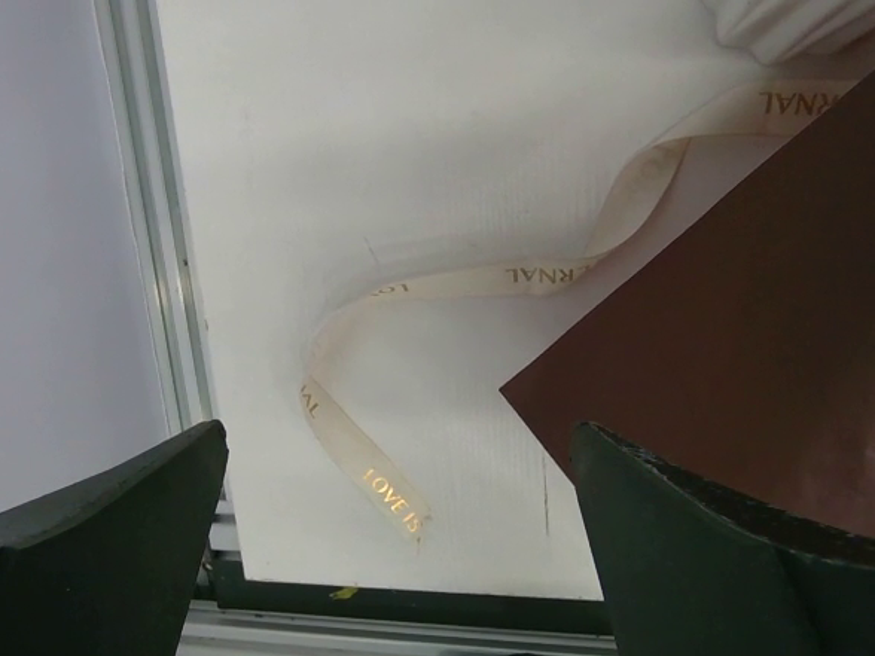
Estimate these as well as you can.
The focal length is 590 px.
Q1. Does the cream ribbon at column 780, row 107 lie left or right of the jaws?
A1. My answer: right.

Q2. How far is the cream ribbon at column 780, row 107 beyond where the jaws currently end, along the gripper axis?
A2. That'd be 0.183 m.

